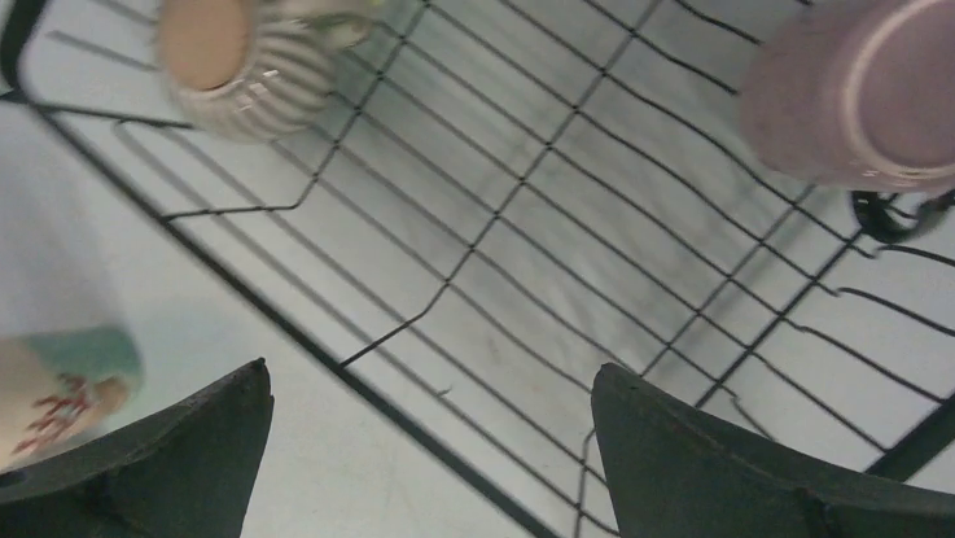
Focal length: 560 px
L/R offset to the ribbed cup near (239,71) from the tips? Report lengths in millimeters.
104 left
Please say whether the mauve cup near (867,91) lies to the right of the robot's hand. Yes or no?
yes
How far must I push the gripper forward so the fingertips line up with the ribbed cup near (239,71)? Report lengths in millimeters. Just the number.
208
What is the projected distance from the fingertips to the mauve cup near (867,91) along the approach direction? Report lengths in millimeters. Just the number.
122
